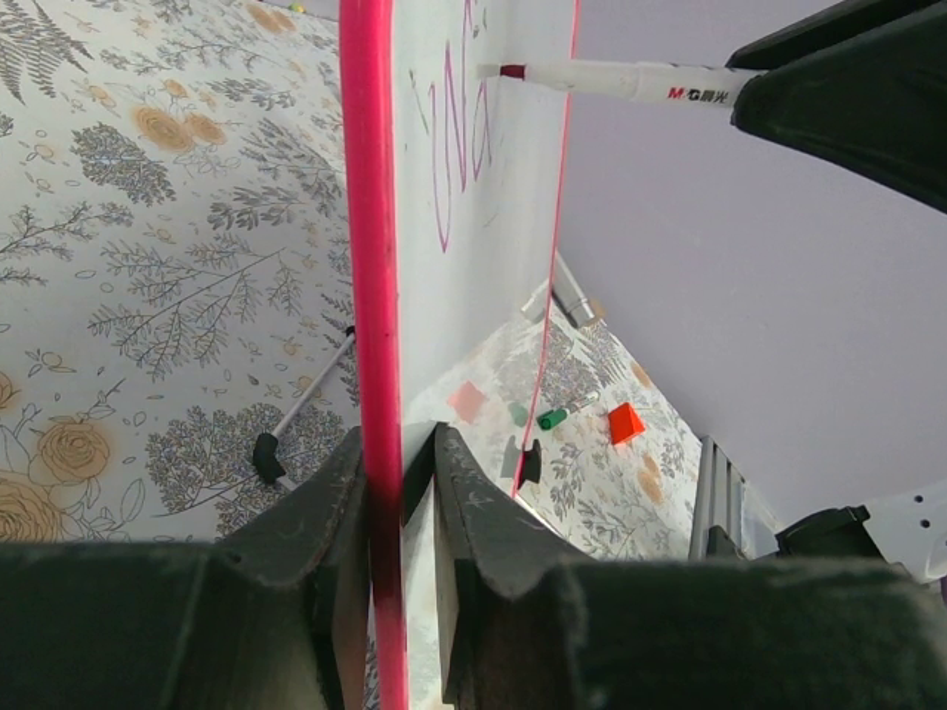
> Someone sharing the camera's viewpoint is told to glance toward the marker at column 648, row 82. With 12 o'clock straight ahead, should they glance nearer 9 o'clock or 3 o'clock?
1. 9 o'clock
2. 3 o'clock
2. 3 o'clock
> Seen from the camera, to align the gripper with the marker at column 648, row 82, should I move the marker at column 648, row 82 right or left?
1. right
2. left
2. left
